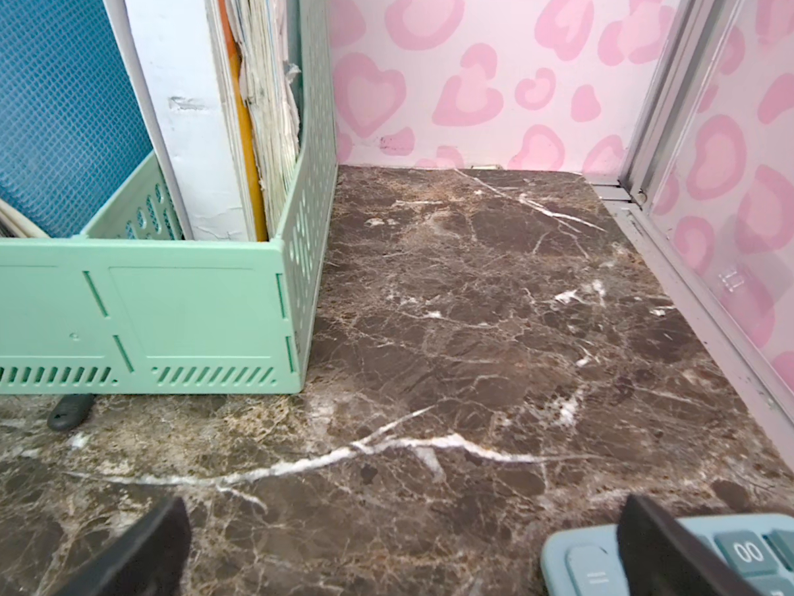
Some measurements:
With the gripper not moving, is it right or left that the mint file organizer seen at (33, 322) must go in the image to align with it? -> Right.
Considering only straight-line distance, is the pale blue calculator seen at (749, 554) more than 30 cm from the gripper's fingertips? -> Nope.
Image question: is the mint file organizer seen at (33, 322) up or down from the pale blue calculator seen at (749, 554)? -> Up.
